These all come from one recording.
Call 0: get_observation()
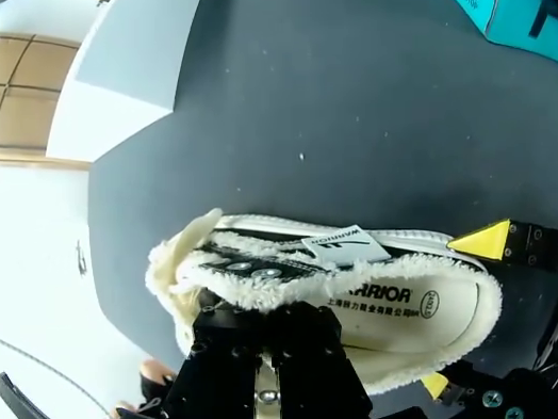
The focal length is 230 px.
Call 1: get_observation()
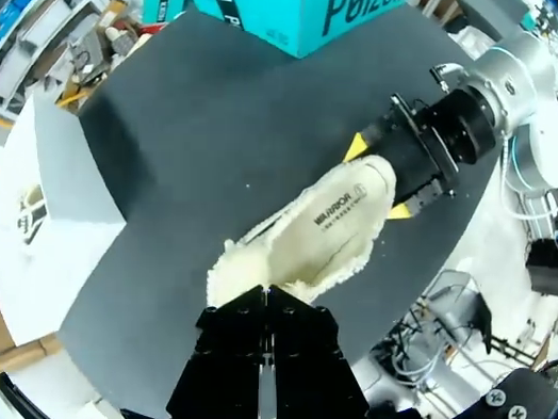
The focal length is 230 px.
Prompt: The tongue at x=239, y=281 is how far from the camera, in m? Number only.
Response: 0.183

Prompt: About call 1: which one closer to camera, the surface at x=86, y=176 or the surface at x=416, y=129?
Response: surface at x=416, y=129

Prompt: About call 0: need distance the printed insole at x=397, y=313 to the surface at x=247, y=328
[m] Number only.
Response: 0.090

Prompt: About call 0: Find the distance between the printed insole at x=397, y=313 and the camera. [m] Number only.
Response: 0.110

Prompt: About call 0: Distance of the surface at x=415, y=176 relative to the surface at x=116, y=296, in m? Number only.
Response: 0.502

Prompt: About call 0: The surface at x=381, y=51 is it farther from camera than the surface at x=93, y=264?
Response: nope

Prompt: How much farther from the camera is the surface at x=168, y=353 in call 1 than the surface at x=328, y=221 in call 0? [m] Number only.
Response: 0.102

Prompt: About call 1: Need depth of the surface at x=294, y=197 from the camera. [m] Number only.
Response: 0.275

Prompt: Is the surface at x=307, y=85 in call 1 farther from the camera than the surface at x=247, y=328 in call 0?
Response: yep

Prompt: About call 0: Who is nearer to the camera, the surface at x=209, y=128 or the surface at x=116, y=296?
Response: surface at x=209, y=128

